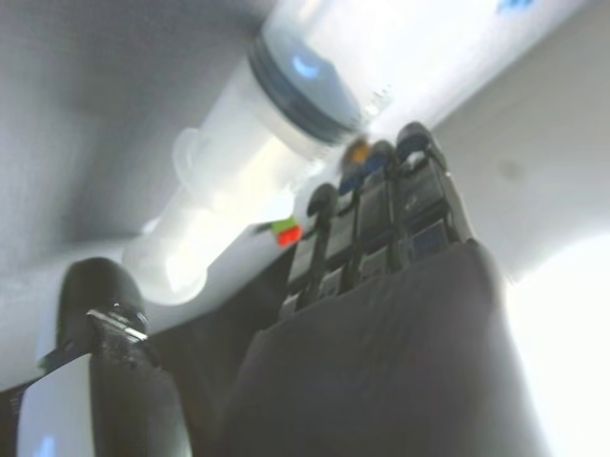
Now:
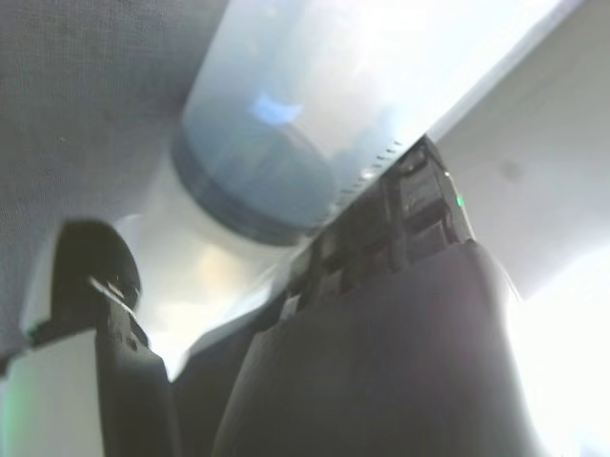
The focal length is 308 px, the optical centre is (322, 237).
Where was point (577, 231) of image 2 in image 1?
[529, 237]
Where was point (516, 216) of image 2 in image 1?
[479, 219]
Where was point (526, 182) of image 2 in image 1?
[490, 188]
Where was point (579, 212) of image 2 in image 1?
[533, 220]
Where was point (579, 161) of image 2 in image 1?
[535, 174]
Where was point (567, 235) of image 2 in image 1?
[521, 239]
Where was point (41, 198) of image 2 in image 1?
[105, 71]
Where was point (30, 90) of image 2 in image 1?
out of view
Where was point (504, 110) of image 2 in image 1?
[477, 123]
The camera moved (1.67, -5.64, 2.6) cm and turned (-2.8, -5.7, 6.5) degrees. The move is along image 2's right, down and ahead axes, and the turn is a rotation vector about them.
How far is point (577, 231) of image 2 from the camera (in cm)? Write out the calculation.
Same point in image 1: (529, 237)
Lens distortion: small
Without the rotation = (529, 237) rotated by (2.8, 5.7, -6.5) degrees = (575, 194)
Parallax in y = 194 − 231 = -37 px
Pixels from centre = 194 − 237 = -43 px
Depth = (focal length × move down − pixels from centre × move ahead) / parallax = (308 × (-5.64) − (-43) × 2.6) / (-37) = (-1737.12 − (-111.8)) / (-37) = -1625.32 / (-37) = 43.9 cm
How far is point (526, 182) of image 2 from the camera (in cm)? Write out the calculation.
Same point in image 1: (490, 188)
Lens distortion: small
Without the rotation = (490, 188) rotated by (2.8, 5.7, -6.5) degrees = (526, 147)
Parallax in y = 147 − 182 = -35 px
Pixels from centre = 147 − 237 = -90 px
Depth = (focal length × move down − pixels from centre × move ahead) / parallax = (308 × (-5.64) − (-90) × 2.6) / (-35) = (-1737.12 − (-234)) / (-35) = -1503.12 / (-35) = 42.9 cm
